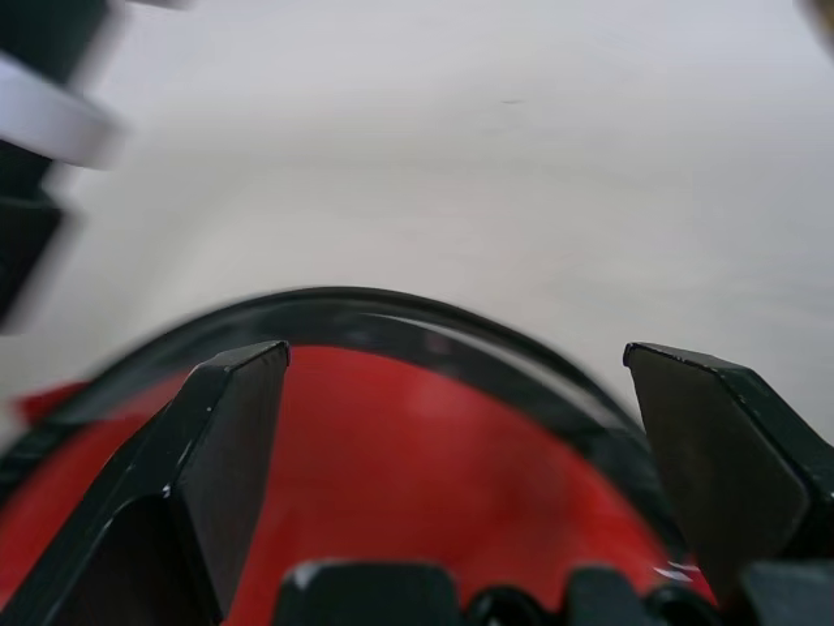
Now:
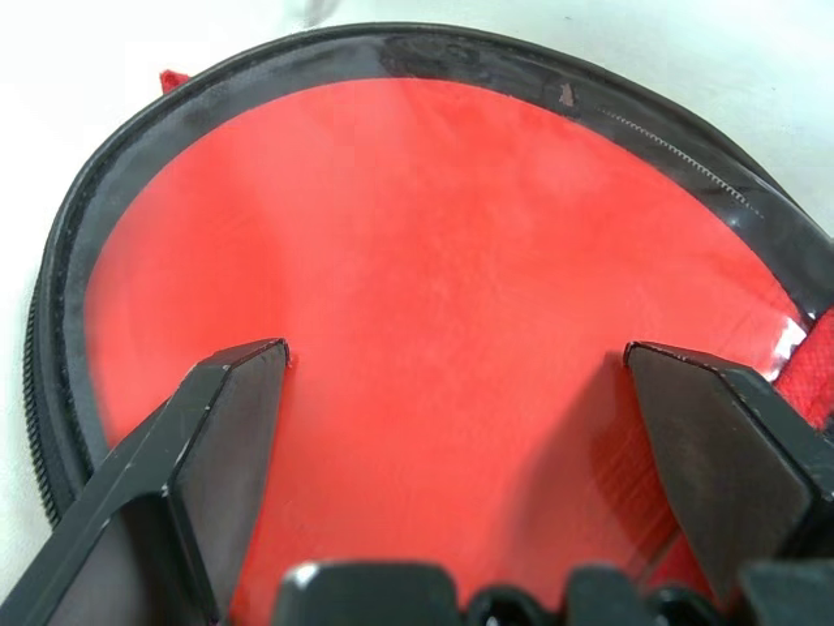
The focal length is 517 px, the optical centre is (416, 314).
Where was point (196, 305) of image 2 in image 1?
out of view
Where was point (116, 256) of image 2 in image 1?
out of view
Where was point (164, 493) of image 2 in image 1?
on the gripper
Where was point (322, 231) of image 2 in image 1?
hidden
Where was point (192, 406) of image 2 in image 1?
on the gripper
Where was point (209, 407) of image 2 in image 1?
on the gripper
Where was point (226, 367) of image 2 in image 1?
on the gripper
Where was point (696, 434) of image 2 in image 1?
on the gripper
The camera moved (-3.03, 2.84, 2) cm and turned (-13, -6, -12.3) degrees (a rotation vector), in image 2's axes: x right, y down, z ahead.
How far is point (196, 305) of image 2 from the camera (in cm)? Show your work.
Match in image 1: out of view, so can't triangulate
Depth by eye ≈ 10.9 cm
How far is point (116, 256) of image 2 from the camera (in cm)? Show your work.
Match in image 1: out of view, so can't triangulate
Depth by eye ≈ 11.0 cm
